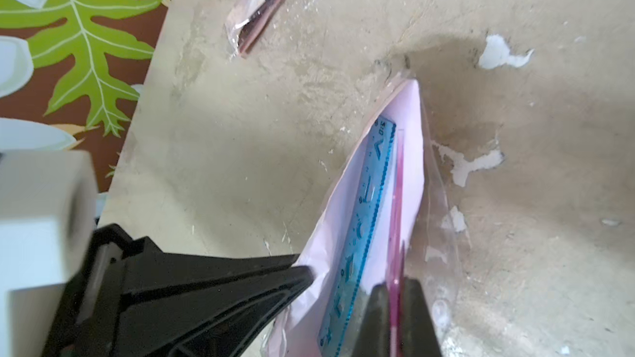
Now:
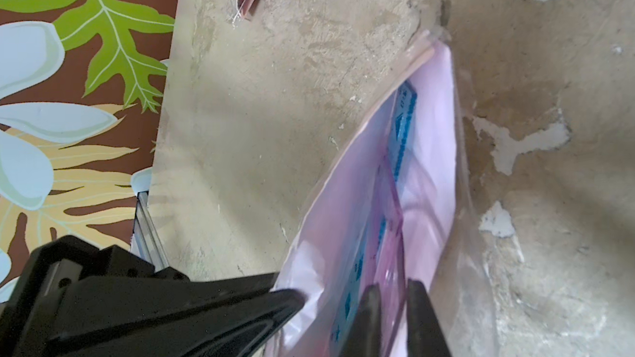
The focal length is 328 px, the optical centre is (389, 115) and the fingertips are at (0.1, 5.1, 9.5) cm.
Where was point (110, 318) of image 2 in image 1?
[169, 280]
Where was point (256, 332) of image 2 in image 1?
[276, 301]
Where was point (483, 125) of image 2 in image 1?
[446, 151]
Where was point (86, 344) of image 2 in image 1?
[152, 297]
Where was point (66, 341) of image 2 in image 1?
[137, 295]
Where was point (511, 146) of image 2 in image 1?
[465, 166]
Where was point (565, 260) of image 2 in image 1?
[499, 244]
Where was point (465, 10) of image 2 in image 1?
[434, 70]
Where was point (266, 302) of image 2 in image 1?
[288, 274]
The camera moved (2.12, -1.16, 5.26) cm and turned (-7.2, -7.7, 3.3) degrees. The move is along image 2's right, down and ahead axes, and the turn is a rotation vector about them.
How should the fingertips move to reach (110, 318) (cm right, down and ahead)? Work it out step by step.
Match in image 1: (169, 280)
Lens distortion: small
Corrected for the turn = (169, 280) rotated by (7.2, 7.7, -3.3) degrees = (244, 231)
Parallax in x = 244 - 110 = 134 px
Pixels from centre = 244 - 389 = -145 px
Depth = (focal length · move right - pixels from centre · move ahead) / parallax = (328 · 2.12 - (-145) · 5.26) / 134 = (695.36 - (-762.7)) / 134 = 1458.06 / 134 = 10.9 cm
Right of the camera ≈ -9.3 cm
Down from the camera ≈ 6.3 cm
Offset = (right, down, depth) - fingertips = (-9.3, 6.3, 10.9) - (0.1, 5.1, 9.5) = (-9.4, 1.2, 1.4) cm
Between the fingers? no
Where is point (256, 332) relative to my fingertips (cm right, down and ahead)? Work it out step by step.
Match in image 1: (276, 301)
Lens distortion: small
Corrected for the turn = (276, 301) rotated by (7.2, 7.7, -3.3) degrees = (337, 249)
Parallax in y = 249 - 332 = -83 px
Pixels from centre = 249 - 115 = 134 px
Depth = (focal length · move down - pixels from centre · move ahead) / parallax = (328 · (-1.16) - 134 · 5.26) / (-83) = (-380.48 - 704.84) / (-83) = -1085.32 / (-83) = 13.1 cm
Right of the camera ≈ -5.3 cm
Down from the camera ≈ 8.1 cm
Offset = (right, down, depth) - fingertips = (-5.3, 8.1, 13.1) - (0.1, 5.1, 9.5) = (-5.4, 3.0, 3.6) cm
Between the fingers? no
